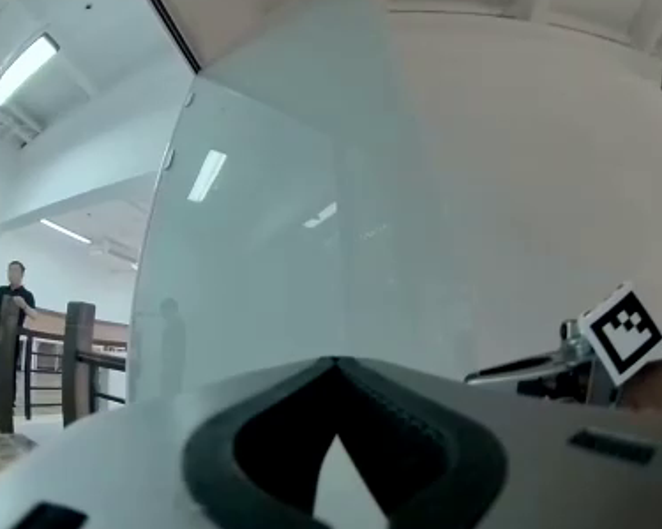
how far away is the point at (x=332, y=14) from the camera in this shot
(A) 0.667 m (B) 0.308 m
A
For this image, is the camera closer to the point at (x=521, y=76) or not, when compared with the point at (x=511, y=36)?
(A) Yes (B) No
A
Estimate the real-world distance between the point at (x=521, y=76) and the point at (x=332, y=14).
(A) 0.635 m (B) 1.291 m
B
